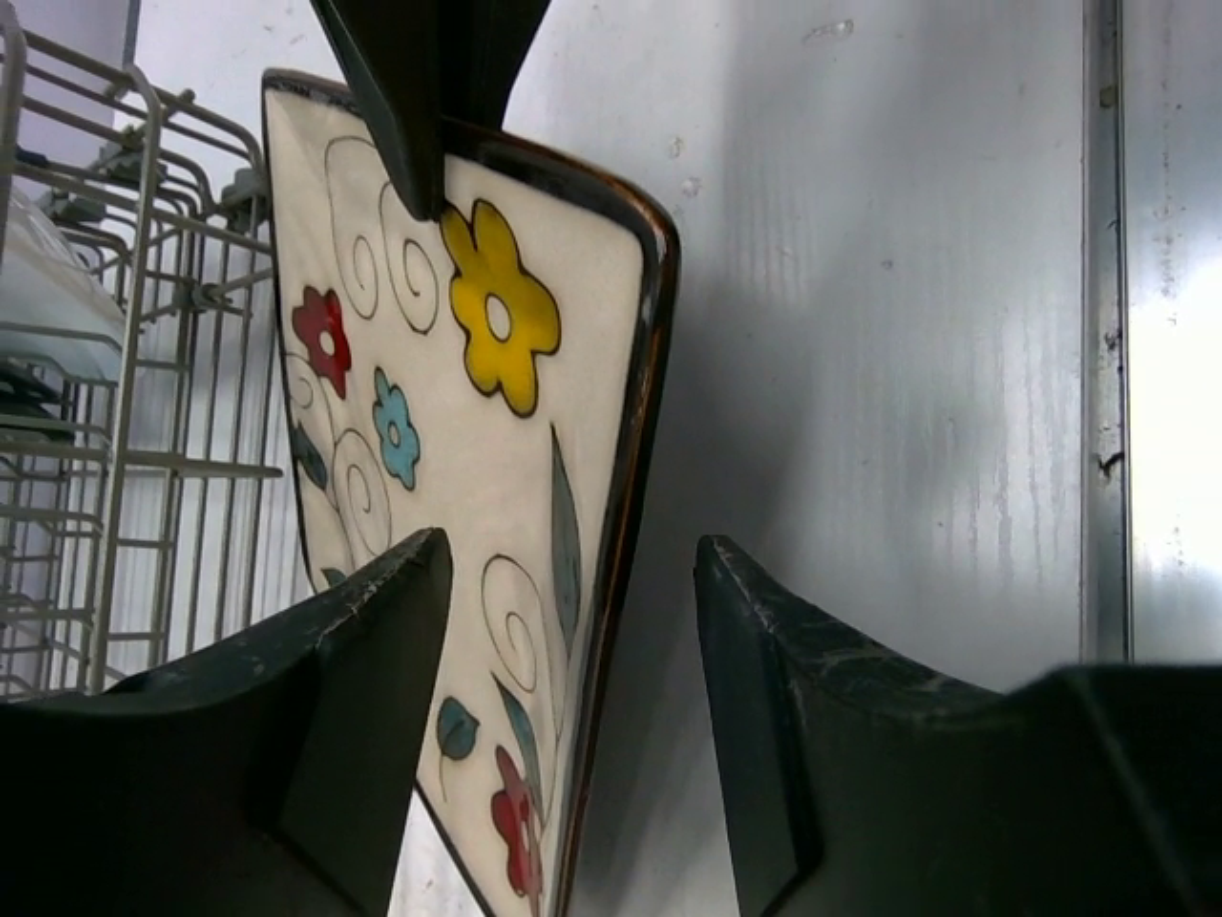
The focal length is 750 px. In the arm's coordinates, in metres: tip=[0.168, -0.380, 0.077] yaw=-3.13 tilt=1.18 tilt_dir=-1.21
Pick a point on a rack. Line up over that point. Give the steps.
Rack: pixel (146, 491)
Going straight down, the gripper lands at: (569, 549)
Offset right in the image ≈ -0.394 m
Offset up in the image ≈ 0.050 m
Image right, in the arm's axes = (cos(yaw), sin(yaw)) = (cos(-3.13), sin(-3.13)) = (-1.000, -0.012)
Image up, in the arm's axes = (-sin(yaw), cos(yaw)) = (0.012, -1.000)
Move = offset right × image right + offset up × image up = -0.394 × (-1.000, -0.012) + 0.050 × (0.012, -1.000) = (0.395, -0.045) m
Goal = tip + move = (0.168, -0.380) + (0.395, -0.045) = (0.563, -0.425) m
Distance to move = √(0.395² + (-0.045)²) = 0.398 m
Already lined up (within 0.02 m)? 0.398 ≥ 0.02, so no
